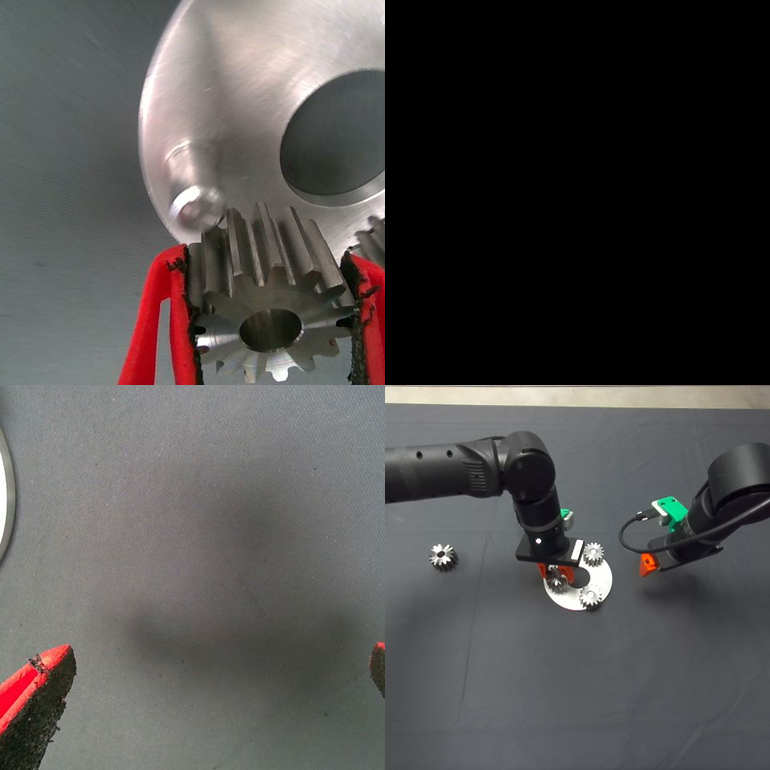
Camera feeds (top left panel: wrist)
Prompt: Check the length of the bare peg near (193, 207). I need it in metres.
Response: 0.027

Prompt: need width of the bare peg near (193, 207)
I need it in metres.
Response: 0.014

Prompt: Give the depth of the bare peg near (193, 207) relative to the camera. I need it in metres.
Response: 0.101

